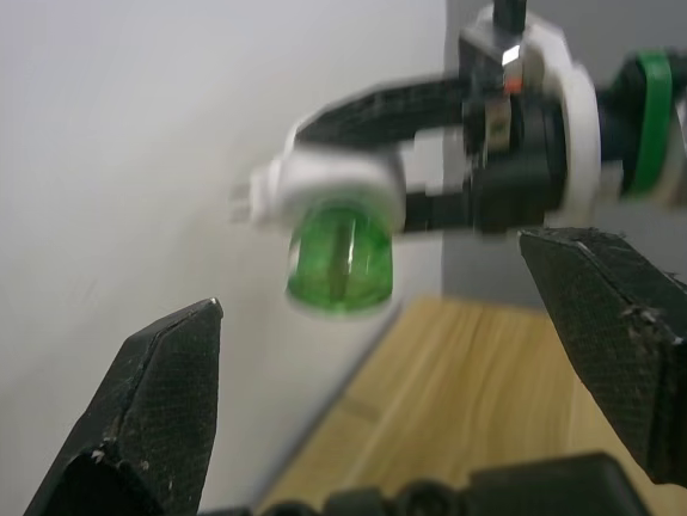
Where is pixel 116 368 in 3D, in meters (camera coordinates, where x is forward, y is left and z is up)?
(0.075, 0.037, -0.018)

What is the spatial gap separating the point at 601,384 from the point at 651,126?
13.9 cm

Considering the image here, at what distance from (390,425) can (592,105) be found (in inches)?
14.28

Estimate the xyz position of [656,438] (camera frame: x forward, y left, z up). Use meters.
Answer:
(0.067, -0.044, -0.026)

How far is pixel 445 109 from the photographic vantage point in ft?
0.598

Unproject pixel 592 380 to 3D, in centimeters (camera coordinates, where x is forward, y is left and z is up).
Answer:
(8.1, -4.2, -2.1)

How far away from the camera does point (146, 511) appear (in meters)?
0.064

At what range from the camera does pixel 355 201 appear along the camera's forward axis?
18.5 cm

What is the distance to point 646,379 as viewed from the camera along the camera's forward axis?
0.218 feet

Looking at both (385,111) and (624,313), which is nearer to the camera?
(624,313)

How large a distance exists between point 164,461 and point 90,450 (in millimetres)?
13

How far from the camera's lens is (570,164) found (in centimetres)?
17.8

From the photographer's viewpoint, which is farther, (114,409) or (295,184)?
(295,184)

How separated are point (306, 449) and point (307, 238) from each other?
0.314m

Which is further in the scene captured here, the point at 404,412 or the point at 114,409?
the point at 404,412

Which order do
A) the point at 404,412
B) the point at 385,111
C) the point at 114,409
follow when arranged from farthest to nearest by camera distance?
the point at 404,412, the point at 385,111, the point at 114,409

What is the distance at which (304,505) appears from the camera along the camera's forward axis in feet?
0.196

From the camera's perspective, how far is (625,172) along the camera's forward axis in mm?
188

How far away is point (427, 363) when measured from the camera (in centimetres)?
53.0

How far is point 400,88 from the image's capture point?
185 mm

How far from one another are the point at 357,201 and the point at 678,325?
0.132m

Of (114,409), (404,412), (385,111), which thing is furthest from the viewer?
(404,412)

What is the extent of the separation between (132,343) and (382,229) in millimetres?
126
